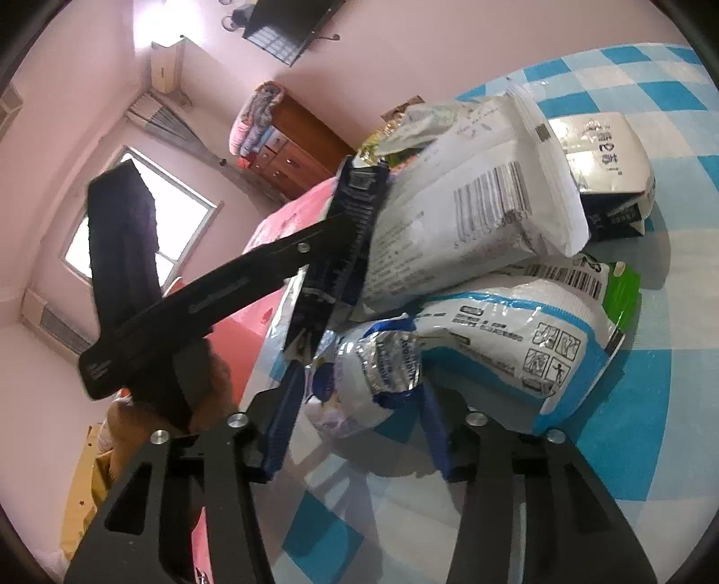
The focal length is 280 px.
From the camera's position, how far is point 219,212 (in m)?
2.492

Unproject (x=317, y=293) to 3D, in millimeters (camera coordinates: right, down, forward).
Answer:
(-27, -2, 164)

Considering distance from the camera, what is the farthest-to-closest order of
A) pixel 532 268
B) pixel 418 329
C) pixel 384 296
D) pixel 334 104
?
pixel 334 104
pixel 384 296
pixel 418 329
pixel 532 268

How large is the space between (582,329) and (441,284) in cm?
6.2

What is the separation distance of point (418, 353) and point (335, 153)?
6.975 ft

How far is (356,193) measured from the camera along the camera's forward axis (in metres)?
0.140

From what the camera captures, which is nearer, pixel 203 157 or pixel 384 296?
pixel 384 296

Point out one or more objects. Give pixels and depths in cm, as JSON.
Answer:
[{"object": "large white barcode pack", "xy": [454, 215], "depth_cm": 10.3}]

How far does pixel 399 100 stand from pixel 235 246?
6.937ft

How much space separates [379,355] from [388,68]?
1648 millimetres

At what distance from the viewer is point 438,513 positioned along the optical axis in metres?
0.084

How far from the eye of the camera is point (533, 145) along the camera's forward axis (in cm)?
8.0

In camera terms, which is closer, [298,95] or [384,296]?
[384,296]

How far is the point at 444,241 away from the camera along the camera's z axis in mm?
105

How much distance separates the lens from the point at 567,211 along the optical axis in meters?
0.066

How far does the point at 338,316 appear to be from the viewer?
170 mm

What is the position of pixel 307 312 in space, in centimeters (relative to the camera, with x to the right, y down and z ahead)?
(-3.4, 1.0, 16.8)

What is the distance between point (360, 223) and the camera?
14.7cm
